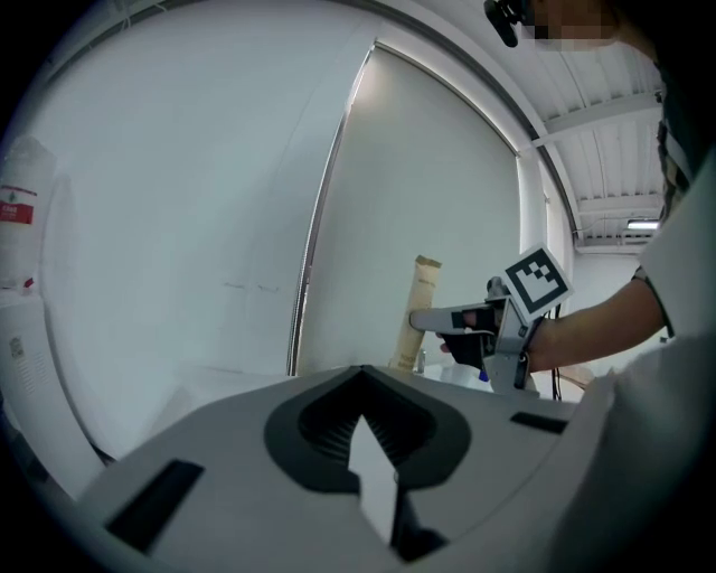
the surface at (x=491, y=162) depth = 31.9 inches.
the surface at (x=269, y=224)/the surface at (x=478, y=288) closer to camera = The surface at (x=269, y=224).
which farther the surface at (x=320, y=226) vs the surface at (x=219, y=171) = The surface at (x=320, y=226).
the surface at (x=469, y=205) z-depth = 28.2 inches.
3D distance between the surface at (x=269, y=224) and the surface at (x=320, y=226) = 7.9 inches.
